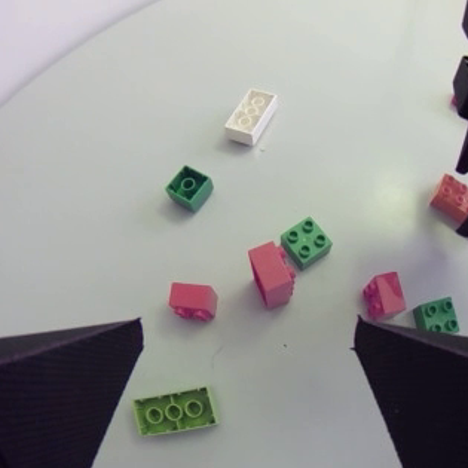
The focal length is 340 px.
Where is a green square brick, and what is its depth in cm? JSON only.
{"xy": [306, 242], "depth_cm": 27.3}
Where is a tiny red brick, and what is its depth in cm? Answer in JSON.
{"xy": [193, 297], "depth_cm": 25.2}
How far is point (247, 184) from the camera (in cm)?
32.3
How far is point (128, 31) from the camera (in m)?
0.48
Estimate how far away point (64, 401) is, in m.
0.06
